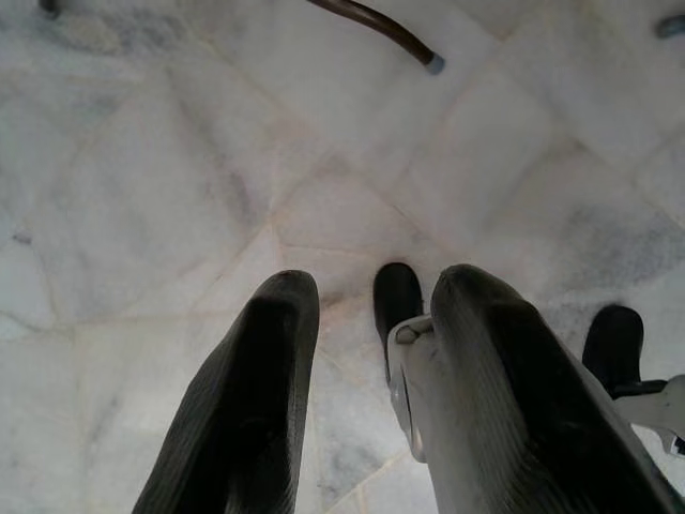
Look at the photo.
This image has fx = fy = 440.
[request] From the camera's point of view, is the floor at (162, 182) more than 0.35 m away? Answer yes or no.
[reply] Yes
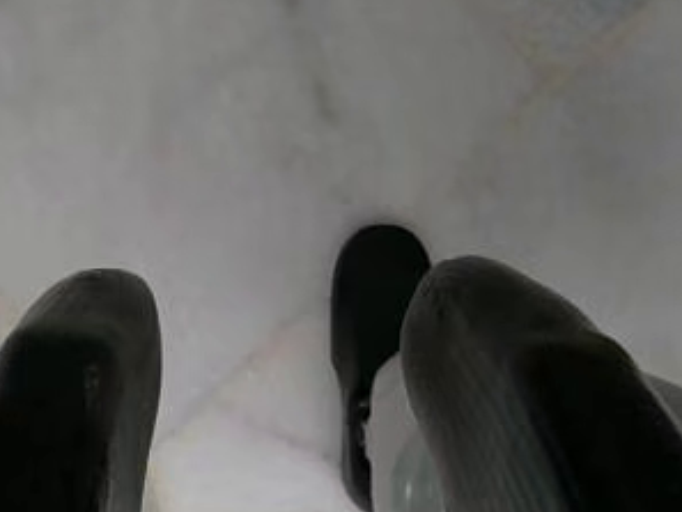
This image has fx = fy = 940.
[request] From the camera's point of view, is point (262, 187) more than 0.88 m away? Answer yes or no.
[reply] No
